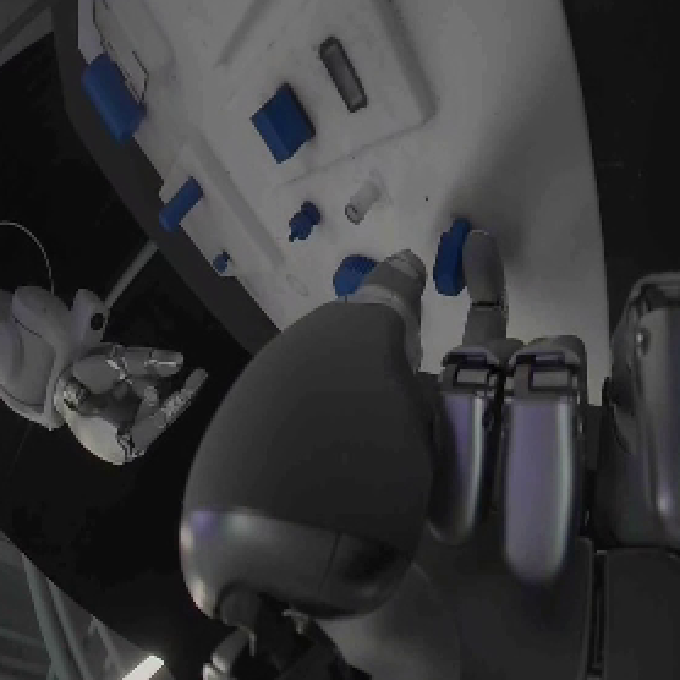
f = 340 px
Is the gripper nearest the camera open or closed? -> The gripper is open, with a gap between its thumb and finger.
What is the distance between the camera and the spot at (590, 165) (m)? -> It's 0.081 m away.
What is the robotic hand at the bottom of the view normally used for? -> Grasping and handling objects
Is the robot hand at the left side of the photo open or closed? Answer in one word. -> Open
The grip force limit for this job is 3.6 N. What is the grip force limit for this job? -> The grip force limit is 3.6 N.
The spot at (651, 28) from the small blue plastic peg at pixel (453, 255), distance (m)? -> ~0.098 m
